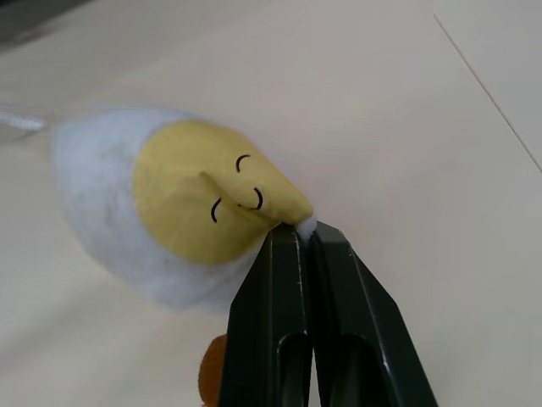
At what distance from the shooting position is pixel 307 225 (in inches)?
3.19

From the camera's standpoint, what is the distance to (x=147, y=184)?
88 mm

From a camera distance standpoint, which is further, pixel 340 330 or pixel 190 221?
pixel 190 221

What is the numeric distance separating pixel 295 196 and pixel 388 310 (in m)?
0.034

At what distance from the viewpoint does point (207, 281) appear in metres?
0.095

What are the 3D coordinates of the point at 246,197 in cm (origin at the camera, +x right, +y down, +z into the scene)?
(-0.6, -0.1, 8.3)

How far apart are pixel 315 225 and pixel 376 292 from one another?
2.2 centimetres

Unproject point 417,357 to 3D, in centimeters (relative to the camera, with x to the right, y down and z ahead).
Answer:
(2.6, 2.7, 5.8)

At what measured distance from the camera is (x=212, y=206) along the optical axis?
88 mm

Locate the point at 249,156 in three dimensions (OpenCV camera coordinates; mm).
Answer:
(-6, -12, 89)

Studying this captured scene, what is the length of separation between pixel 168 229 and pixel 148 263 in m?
0.012

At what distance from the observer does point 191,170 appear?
86 mm

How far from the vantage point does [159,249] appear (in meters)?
0.090

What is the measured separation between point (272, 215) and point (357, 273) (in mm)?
25

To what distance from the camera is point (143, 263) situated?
0.091 metres

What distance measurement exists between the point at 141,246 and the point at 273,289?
43 mm

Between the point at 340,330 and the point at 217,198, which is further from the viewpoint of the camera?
the point at 217,198

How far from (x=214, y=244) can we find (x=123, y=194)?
0.028 metres

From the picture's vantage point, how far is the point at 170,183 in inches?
3.44

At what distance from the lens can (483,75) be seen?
0.173 meters
